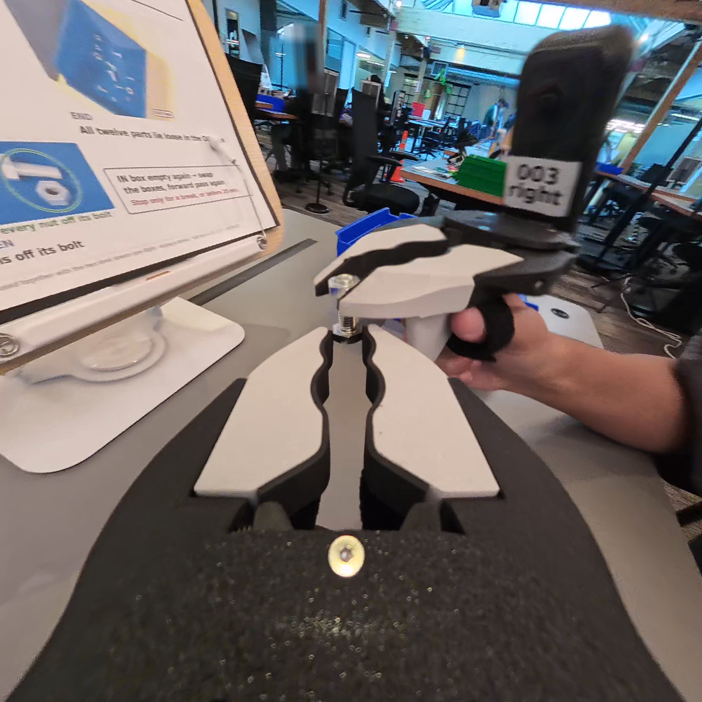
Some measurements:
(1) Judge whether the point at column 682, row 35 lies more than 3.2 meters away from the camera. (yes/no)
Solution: yes
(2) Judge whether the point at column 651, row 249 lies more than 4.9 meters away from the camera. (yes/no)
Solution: no
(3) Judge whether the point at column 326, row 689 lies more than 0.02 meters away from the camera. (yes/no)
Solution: yes
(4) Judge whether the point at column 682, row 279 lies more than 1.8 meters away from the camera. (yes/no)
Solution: yes
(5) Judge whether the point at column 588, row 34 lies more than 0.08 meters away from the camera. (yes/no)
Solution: yes
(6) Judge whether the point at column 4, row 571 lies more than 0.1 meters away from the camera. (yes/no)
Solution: yes
